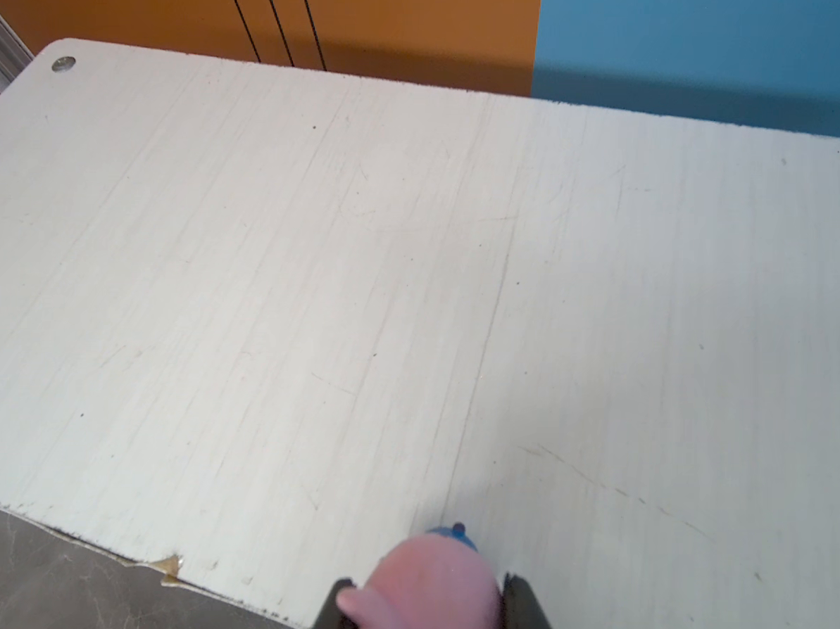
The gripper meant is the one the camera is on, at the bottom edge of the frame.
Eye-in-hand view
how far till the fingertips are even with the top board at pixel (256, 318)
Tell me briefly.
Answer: 89 mm forward.
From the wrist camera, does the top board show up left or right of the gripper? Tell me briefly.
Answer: Left for the top board.
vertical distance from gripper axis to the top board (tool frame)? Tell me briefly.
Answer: 19 mm up in the tool frame.
